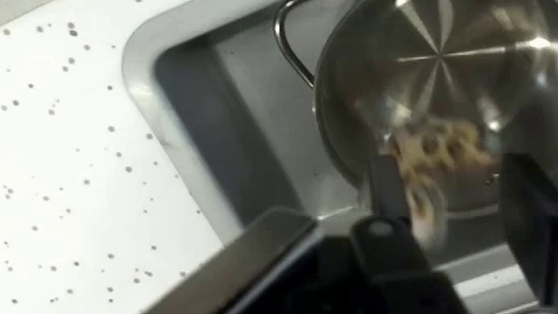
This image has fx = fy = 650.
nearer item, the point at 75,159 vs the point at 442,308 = point at 442,308
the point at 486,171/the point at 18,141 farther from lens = point at 18,141
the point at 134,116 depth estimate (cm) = 33.1
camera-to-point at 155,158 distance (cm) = 33.9
